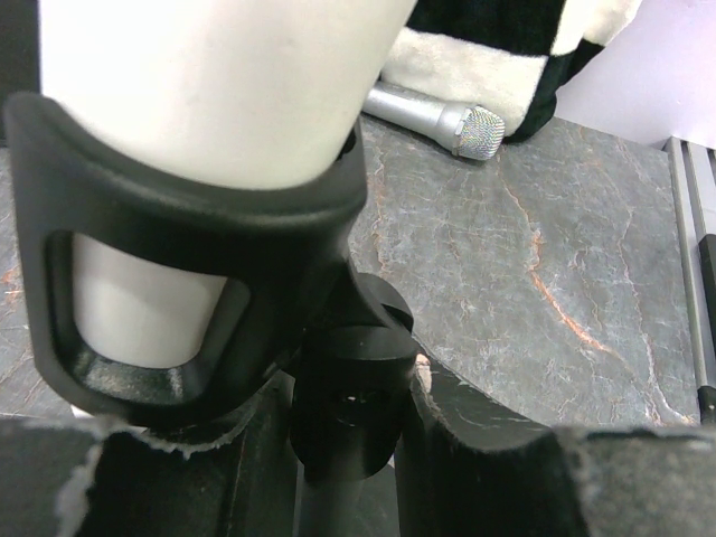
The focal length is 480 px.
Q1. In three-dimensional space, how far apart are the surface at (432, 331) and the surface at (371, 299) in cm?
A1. 21 cm.

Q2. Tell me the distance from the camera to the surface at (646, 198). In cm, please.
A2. 46 cm.

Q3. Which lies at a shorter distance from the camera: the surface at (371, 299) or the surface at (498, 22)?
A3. The surface at (371, 299).

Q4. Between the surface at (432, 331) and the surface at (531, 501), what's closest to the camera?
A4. The surface at (531, 501).

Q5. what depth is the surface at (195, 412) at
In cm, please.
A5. 7 cm.

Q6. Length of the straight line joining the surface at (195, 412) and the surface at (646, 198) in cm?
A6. 50 cm.

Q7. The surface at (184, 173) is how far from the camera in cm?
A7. 5 cm.

